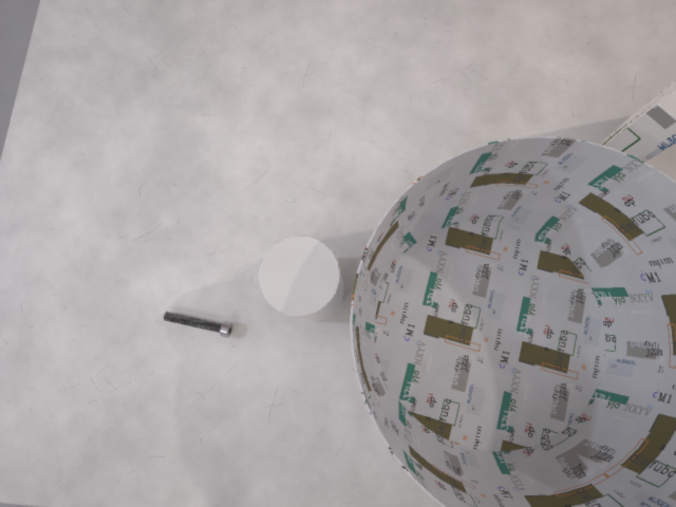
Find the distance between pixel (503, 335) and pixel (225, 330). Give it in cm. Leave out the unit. 21.5
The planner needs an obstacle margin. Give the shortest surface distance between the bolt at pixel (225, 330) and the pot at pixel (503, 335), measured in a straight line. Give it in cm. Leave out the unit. 10.7
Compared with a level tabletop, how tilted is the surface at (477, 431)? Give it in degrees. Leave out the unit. 0
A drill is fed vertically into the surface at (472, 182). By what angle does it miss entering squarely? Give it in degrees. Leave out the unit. 83
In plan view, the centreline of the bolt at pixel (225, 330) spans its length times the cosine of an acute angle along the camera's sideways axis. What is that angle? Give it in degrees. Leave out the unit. 12
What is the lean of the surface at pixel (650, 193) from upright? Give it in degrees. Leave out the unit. 2
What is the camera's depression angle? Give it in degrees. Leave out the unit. 78
